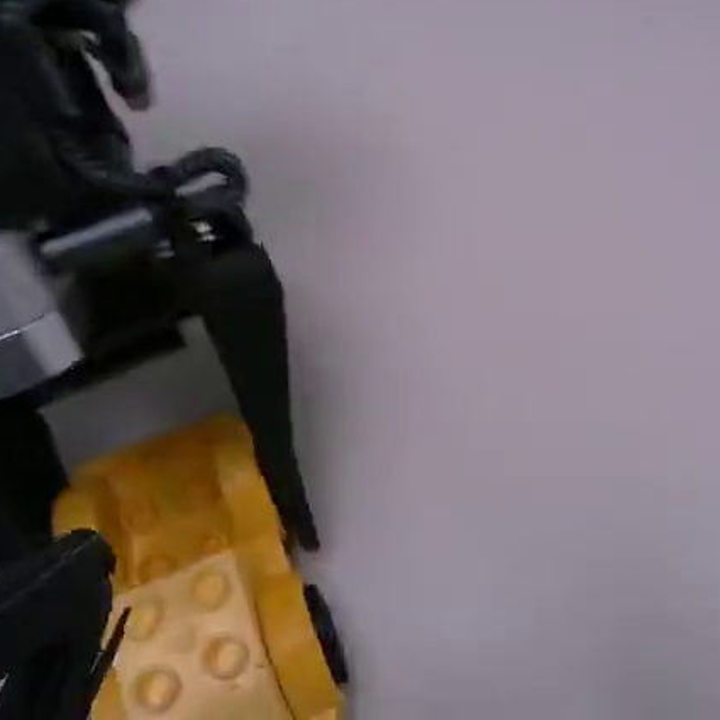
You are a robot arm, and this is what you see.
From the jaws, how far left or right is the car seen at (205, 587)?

Left: 5.5 cm.

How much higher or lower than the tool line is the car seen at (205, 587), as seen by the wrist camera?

Down: 5.8 cm.

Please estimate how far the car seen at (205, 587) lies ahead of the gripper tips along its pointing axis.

4.8 cm.

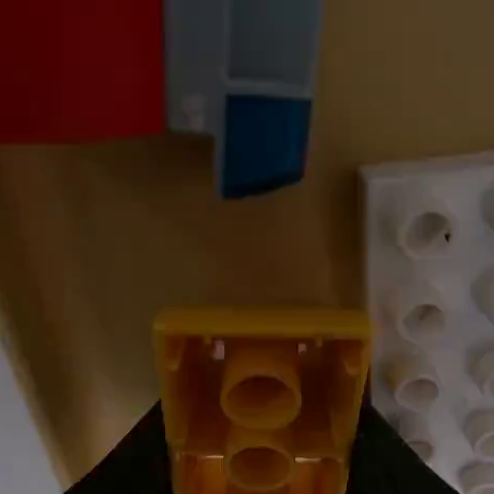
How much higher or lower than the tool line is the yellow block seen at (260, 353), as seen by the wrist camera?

Up: 3.0 cm.

